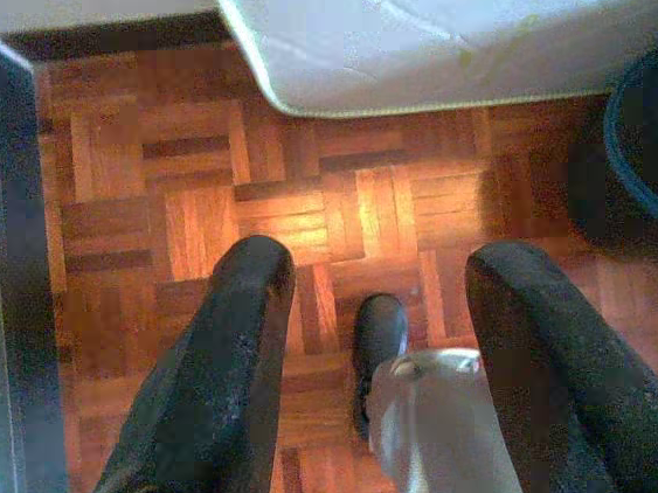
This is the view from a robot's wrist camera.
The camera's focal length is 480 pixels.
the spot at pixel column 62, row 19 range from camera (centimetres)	55
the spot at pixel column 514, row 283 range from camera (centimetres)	8
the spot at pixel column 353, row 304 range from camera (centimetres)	66
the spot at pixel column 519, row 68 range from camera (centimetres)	52
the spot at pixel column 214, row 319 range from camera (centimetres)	7
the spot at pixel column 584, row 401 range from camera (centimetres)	6
